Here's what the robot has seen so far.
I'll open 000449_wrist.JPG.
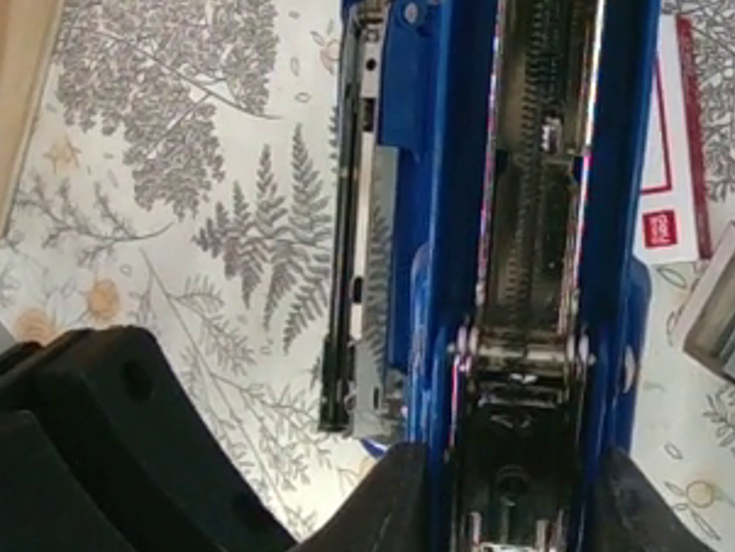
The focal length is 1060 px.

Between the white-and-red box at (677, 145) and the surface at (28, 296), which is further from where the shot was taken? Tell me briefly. The surface at (28, 296).
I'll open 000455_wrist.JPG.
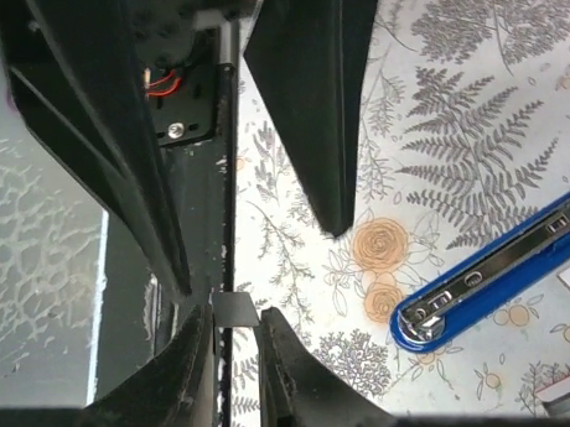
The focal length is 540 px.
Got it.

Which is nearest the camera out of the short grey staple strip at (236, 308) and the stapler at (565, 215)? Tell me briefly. Going with the short grey staple strip.
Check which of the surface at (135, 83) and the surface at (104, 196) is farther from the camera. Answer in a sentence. The surface at (104, 196) is the more distant one.
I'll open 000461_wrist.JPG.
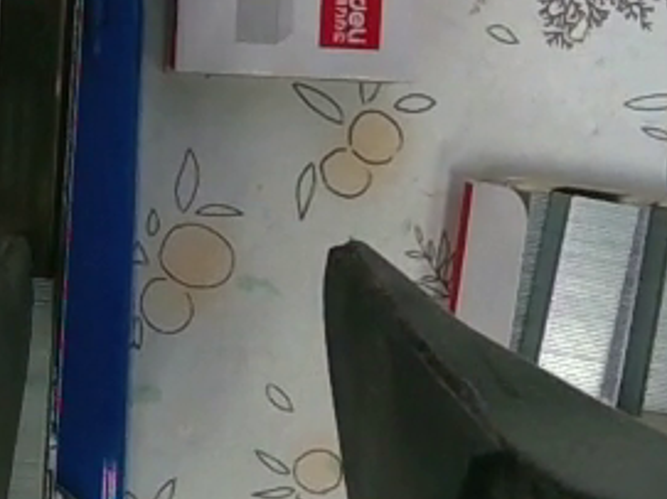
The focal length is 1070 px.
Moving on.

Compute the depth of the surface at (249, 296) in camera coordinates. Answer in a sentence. The surface at (249, 296) sits about 7.3 inches away.
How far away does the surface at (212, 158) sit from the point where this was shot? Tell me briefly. Depth: 7.1 inches.
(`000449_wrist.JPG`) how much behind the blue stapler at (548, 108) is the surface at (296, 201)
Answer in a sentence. It's 11.0 inches farther away.
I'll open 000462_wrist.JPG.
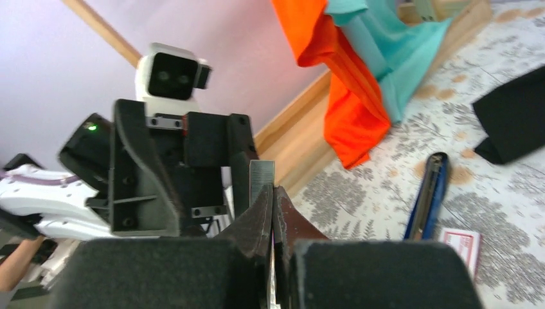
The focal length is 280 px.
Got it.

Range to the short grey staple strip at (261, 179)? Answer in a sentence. It's 5.6 inches away.
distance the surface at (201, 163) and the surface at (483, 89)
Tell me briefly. roughly 17.6 inches
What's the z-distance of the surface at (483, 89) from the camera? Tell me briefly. Roughly 16.9 inches from the viewpoint.
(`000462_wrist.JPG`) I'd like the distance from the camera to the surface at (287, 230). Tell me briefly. Approximately 3.4 inches.
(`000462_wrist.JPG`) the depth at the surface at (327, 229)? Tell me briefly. Somewhere near 17.6 inches.
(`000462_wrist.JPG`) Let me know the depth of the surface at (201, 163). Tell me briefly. Around 9.6 inches.
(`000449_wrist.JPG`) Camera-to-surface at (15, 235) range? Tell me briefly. 20.1 inches, roughly.
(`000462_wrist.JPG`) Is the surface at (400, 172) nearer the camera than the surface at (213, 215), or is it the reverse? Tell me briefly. The surface at (213, 215).
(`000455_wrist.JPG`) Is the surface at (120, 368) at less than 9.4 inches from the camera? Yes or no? no
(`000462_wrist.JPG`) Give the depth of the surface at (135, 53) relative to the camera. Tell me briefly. 18.6 inches from the camera.
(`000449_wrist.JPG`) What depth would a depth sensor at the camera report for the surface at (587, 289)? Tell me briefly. Maybe 5.0 inches.
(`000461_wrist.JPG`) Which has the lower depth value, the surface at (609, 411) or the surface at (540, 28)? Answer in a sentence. The surface at (609, 411) is the nearer one.
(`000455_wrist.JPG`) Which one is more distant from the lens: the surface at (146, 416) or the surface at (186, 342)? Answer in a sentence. The surface at (186, 342) is further away.
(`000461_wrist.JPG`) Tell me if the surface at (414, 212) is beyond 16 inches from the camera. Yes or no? no
